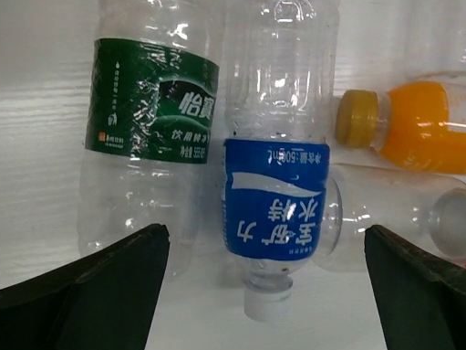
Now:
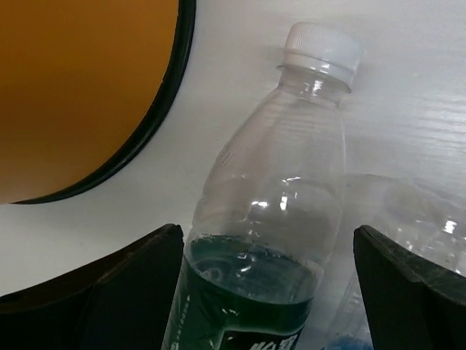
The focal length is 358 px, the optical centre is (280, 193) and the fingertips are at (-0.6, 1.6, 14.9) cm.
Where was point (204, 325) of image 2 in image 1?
[139, 82]
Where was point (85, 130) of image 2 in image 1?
out of view
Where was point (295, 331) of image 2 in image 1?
[213, 95]
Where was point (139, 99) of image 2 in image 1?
out of view
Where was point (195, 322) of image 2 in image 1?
[129, 83]
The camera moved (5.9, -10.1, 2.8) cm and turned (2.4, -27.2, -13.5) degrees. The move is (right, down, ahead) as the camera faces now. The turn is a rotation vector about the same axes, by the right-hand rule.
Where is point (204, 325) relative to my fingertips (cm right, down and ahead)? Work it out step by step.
Same point in image 1: (139, 82)
Lens distortion: small
With the camera's turn undone = (139, 82) rotated by (-2.4, 27.2, 13.5) degrees = (341, 95)
Disparity in y = 95 − 325 = -230 px
Pixels from centre = 95 − 193 = -98 px
Depth = (focal length × move down − pixels from centre × move ahead) / disparity = (358 × (-10.1) − (-98) × 2.8) / (-230) = (-3615.8 − (-274.4)) / (-230) = -3341.4 / (-230) = 14.5 cm
Right of the camera = (x − centre x) × depth / focal length = (204 − 280) × 14.5 / 358 = -3.1 cm
Down from the camera = (y − centre y) × depth / focal length = (325 − 193) × 14.5 / 358 = 5.3 cm
Offset = (right, down, depth) − fingertips = (-3.1, 5.3, 14.5) − (-0.6, 1.6, 14.9) = (-2.5, 3.7, -0.4) cm
If I closed now, would that point be between the fingertips? no
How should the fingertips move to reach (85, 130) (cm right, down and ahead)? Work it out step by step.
Same point in image 1: out of view, so can't triangulate
Depth by eye ≈ 16.1 cm
Right of the camera = (x − centre x) × depth / focal length = (85 − 280) × 16.1 / 358 = -8.8 cm
Down from the camera = (y − centre y) × depth / focal length = (130 − 193) × 16.1 / 358 = -2.8 cm
Offset = (right, down, depth) − fingertips = (-8.8, -2.8, 16.1) − (-0.6, 1.6, 14.9) = (-8.2, -4.4, 1.2) cm
If I closed now, would that point be between the fingertips? no
